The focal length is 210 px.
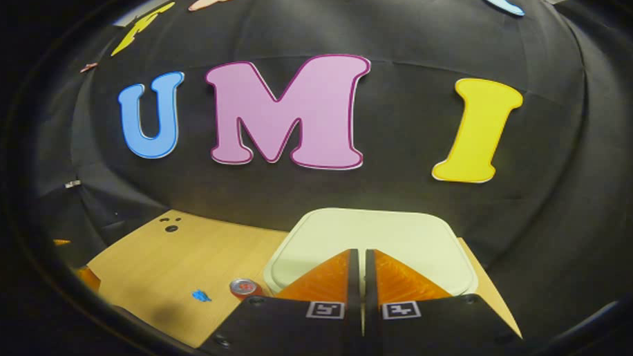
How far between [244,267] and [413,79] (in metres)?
0.660

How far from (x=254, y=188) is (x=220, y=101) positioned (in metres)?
0.279

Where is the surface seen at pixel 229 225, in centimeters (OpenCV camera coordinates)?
(-35.1, 19.9, 73.9)

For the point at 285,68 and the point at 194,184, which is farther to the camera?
the point at 194,184

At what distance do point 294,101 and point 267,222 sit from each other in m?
0.414

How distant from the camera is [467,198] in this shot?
424 millimetres

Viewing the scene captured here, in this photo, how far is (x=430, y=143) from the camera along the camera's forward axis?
0.380m

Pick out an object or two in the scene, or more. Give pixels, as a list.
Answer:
- lid (374,238)
- can (245,288)

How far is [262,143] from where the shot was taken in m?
0.467

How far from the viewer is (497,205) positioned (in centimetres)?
40.6

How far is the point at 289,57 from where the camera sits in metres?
0.347

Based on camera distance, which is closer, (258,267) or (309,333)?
(309,333)

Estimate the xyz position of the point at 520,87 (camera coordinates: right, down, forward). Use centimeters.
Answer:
(43.2, -24.5, 23.4)

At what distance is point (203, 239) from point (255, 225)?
0.221 m

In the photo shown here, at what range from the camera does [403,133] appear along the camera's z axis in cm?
38.4

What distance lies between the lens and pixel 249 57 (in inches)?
14.07

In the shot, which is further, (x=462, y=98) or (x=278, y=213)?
(x=278, y=213)

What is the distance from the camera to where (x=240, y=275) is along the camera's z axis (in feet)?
1.569
